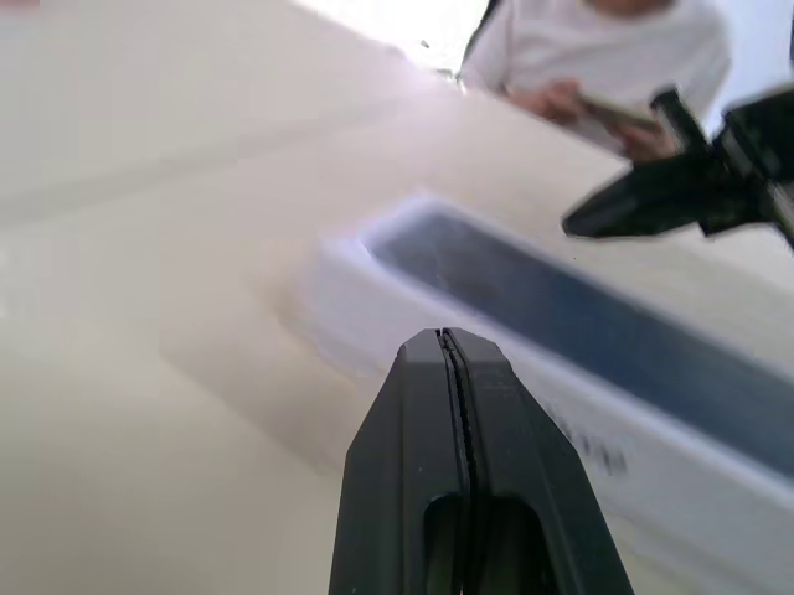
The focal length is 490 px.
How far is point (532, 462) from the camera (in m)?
0.06
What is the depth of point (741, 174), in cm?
20.2
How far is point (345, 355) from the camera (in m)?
0.15
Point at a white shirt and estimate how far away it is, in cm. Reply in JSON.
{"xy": [534, 44], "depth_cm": 89.2}
